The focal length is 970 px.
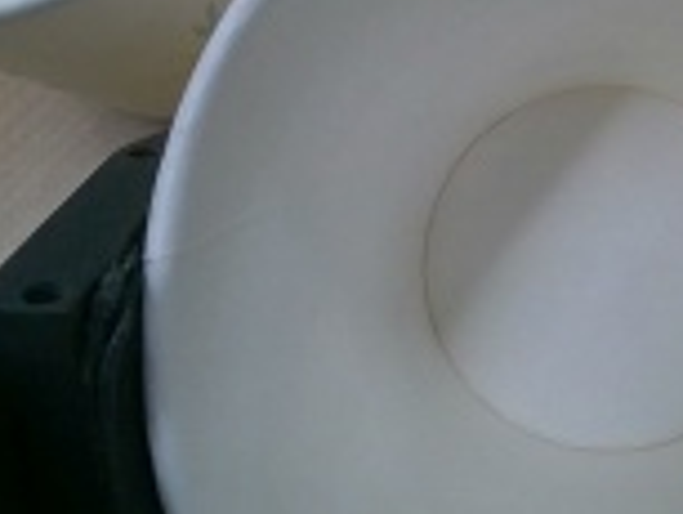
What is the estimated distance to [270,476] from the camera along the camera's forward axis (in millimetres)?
83

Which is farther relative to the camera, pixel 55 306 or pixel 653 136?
pixel 653 136

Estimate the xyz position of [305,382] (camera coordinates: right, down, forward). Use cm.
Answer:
(-0.3, 1.1, 9.2)

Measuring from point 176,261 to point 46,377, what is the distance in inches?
0.51

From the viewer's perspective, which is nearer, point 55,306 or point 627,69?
point 55,306

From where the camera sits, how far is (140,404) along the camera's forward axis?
7.7cm

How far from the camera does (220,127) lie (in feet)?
0.254

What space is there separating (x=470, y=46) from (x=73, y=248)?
4.4cm

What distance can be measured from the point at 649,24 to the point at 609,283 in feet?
0.121

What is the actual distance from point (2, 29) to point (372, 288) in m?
0.045

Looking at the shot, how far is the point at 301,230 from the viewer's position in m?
0.092

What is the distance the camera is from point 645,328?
0.393ft

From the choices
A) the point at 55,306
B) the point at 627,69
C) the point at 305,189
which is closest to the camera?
the point at 55,306

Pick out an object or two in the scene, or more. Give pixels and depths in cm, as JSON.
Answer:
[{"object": "single paper cup", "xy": [645, 283], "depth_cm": 12.0}]

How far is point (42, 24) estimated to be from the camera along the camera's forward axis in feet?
0.299

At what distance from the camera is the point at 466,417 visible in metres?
0.114

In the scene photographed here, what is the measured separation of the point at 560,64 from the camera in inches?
4.38

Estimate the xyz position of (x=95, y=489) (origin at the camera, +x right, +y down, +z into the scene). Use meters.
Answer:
(-0.017, 0.016, 0.073)
